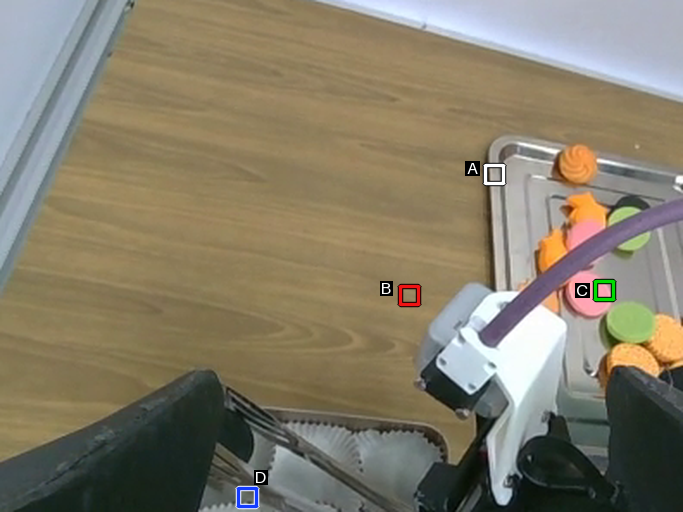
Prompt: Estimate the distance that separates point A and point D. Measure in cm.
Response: 38.0 centimeters

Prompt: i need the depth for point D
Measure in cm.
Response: 44.5 centimeters

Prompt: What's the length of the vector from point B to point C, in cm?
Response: 18.7 centimeters

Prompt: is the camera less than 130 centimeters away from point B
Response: yes

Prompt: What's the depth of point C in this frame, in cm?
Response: 60.2 centimeters

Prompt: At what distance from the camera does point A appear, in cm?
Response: 65.2 centimeters

